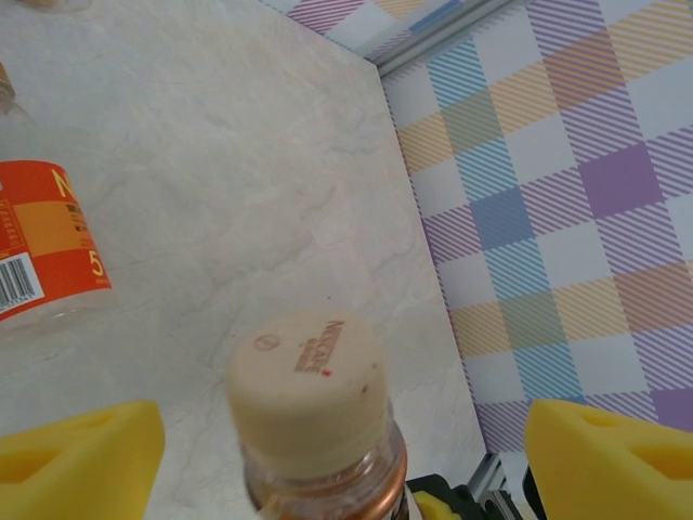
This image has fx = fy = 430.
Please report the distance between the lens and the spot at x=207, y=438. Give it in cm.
32.2 cm
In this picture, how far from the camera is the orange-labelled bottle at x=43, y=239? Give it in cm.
21.4 cm
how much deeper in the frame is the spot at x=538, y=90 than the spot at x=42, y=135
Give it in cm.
38.0 cm
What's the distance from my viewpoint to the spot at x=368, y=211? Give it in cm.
60.8 cm
